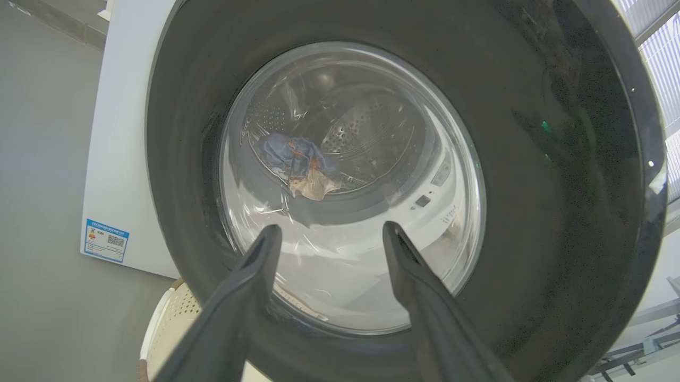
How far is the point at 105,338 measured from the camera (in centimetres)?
41.7

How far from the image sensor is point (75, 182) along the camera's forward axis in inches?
21.89

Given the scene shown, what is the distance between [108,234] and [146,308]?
0.529ft

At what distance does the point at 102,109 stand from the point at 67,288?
14.33 inches

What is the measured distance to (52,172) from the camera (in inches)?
21.36

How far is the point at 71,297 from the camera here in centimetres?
42.7

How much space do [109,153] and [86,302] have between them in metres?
0.305

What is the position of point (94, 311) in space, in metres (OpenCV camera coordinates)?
(-0.431, 0.224, 0.433)

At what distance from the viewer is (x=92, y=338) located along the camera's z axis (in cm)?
40.7

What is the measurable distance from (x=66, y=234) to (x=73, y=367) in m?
0.254

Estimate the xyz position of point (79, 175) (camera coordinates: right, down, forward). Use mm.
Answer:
(-596, -20, 568)

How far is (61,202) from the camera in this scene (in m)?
0.515

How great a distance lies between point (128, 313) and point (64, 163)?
0.395 meters

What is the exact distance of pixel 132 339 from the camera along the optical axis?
438 mm

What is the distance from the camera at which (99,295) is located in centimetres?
45.3

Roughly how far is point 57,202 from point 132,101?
428mm

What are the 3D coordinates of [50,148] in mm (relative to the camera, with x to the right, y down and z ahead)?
(-680, -86, 572)

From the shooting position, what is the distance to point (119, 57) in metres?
0.268
